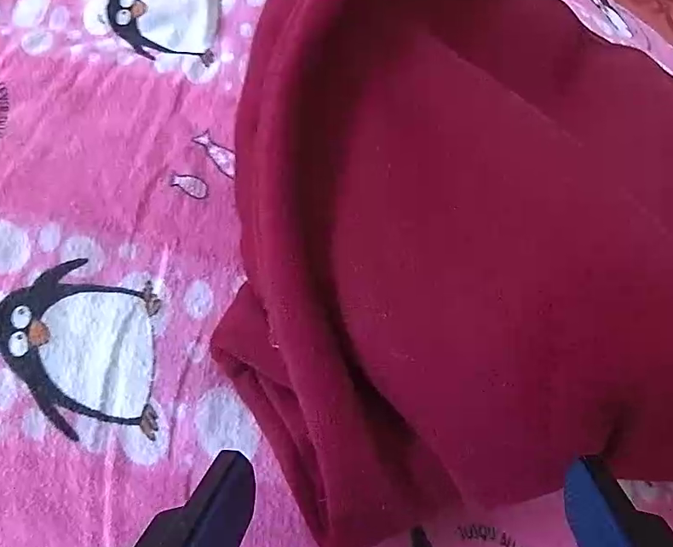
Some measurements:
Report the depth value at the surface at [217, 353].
Somewhere near 15.2 centimeters.
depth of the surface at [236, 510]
The depth is 9.7 centimeters.
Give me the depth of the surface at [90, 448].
Roughly 12.4 centimeters from the viewpoint.
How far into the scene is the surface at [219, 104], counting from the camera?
Depth: 19.2 centimeters.
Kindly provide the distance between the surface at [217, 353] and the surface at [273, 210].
I'd say 4.6 centimeters.
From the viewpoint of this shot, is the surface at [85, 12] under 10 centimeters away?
No
